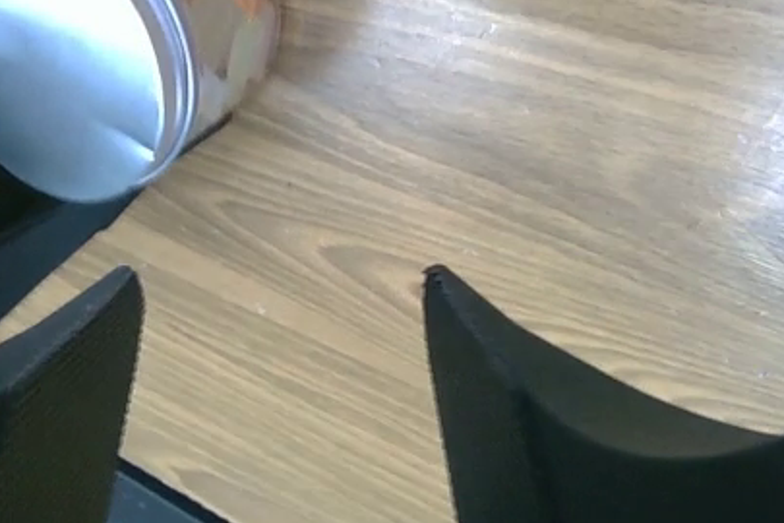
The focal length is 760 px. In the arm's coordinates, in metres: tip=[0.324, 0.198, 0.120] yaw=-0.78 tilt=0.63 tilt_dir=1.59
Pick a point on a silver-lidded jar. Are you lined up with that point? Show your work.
Silver-lidded jar: pixel (99, 14)
Spot straight below the gripper: (448, 111)
Offset right in the image ≈ -0.069 m
Offset up in the image ≈ 0.039 m
Image right, in the arm's axes = (cos(yaw), sin(yaw)) = (cos(-0.78), sin(-0.78)) = (0.711, -0.703)
Image up, in the arm's axes = (-sin(yaw), cos(yaw)) = (0.703, 0.711)
Move = offset right × image right + offset up × image up = -0.069 × (0.711, -0.703) + 0.039 × (0.703, 0.711) = (-0.022, 0.076) m
New position = tip + move = (0.324, 0.198) + (-0.022, 0.076) = (0.302, 0.274) m
Distance to move = √((-0.022)² + 0.076²) = 0.079 m
Lined up (within 0.02 m)? 0.079 ≥ 0.02, so no
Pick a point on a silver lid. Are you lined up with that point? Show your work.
Silver lid: pixel (53, 66)
Spot straight below the gripper: (448, 111)
Offset right in the image ≈ -0.088 m
Offset up in the image ≈ 0.023 m
Image right, in the arm's axes = (cos(yaw), sin(yaw)) = (cos(-0.78), sin(-0.78)) = (0.711, -0.703)
Image up, in the arm's axes = (-sin(yaw), cos(yaw)) = (0.703, 0.711)
Move = offset right × image right + offset up × image up = -0.088 × (0.711, -0.703) + 0.023 × (0.703, 0.711) = (-0.046, 0.078) m
New position = tip + move = (0.324, 0.198) + (-0.046, 0.078) = (0.278, 0.276) m
Distance to move = √((-0.046)² + 0.078²) = 0.091 m
Lined up (within 0.02 m)? 0.091 ≥ 0.02, so no
